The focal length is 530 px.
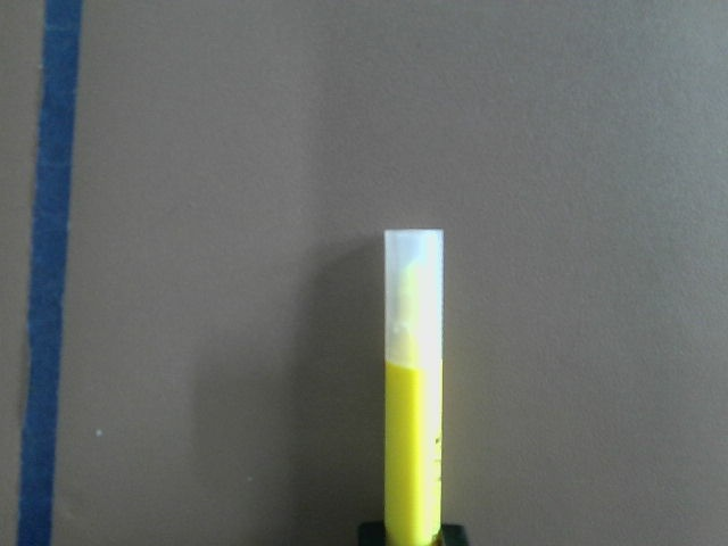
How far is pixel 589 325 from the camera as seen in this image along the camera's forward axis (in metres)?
0.15

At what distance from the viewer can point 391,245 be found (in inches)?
5.03

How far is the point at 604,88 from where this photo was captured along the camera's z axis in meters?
0.15

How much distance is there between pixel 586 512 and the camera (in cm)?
15.6

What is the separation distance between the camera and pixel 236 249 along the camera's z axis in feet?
0.48

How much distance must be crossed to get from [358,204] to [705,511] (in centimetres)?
13.8

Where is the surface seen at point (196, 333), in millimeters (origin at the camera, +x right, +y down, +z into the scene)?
(-48, 18, 149)

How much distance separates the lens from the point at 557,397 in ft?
0.50

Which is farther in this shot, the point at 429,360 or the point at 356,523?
the point at 356,523

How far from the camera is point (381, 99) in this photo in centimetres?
14.5

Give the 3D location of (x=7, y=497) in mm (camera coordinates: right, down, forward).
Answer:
(-104, 66, 152)

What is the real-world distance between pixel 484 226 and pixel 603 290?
0.04 m

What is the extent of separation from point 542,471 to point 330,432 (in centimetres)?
6.3

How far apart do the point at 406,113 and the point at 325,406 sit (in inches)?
3.39

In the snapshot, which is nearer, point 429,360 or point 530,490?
point 429,360

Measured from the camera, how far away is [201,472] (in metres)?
0.15

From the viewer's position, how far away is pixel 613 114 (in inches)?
5.78

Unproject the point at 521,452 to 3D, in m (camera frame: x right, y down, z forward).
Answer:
(0.046, 0.053, 0.154)

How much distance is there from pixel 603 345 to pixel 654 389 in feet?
0.07

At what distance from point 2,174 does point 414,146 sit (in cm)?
11.4

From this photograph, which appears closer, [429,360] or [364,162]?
[429,360]
